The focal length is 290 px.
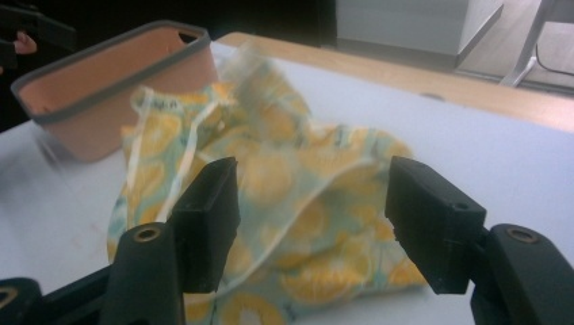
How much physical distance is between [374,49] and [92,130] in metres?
1.669

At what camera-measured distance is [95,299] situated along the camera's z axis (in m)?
0.060

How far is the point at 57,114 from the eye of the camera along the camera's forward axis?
34.7cm

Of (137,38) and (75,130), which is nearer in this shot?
(75,130)

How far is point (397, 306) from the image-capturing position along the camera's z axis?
224 mm

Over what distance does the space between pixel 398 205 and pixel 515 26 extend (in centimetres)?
224.0

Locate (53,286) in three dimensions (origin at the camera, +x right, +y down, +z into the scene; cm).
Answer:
(-22.1, 11.7, 27.7)

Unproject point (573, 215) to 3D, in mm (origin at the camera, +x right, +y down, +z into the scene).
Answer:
(245, 45, 249)

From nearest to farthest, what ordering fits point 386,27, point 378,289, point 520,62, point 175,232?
point 175,232 < point 378,289 < point 520,62 < point 386,27

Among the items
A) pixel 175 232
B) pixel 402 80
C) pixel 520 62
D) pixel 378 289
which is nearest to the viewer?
pixel 175 232

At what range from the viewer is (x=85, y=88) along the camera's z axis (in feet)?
1.674

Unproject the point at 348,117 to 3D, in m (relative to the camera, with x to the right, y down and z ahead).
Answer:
(0.084, -0.062, 0.394)

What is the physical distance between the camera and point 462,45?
59.17 inches

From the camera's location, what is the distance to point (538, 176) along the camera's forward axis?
28.2 cm

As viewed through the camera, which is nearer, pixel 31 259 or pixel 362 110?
pixel 31 259

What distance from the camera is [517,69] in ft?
4.531

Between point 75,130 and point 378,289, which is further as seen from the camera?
point 75,130

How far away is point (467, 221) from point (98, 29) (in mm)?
868

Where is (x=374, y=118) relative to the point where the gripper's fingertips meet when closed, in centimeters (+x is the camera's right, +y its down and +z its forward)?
(10.7, -6.7, 27.3)

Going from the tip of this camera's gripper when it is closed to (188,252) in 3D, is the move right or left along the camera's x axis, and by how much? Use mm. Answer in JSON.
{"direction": "left", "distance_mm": 33}

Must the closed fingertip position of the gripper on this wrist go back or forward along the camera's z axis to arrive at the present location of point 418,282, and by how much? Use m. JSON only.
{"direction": "forward", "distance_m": 0.116}

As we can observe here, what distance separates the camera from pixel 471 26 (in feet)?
4.911

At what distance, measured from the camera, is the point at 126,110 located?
40.1 centimetres

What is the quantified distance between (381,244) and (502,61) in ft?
5.740

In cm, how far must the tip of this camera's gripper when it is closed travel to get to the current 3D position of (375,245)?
13.6

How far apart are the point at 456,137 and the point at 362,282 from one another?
0.717 feet

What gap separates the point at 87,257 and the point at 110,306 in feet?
1.012
